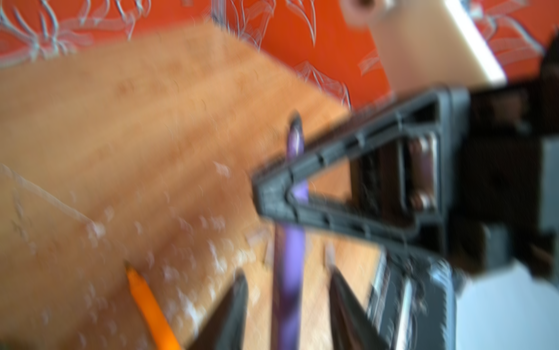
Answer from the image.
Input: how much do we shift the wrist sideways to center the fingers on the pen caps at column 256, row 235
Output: Left by 0.037 m
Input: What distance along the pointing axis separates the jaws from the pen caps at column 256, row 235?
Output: 0.152 m
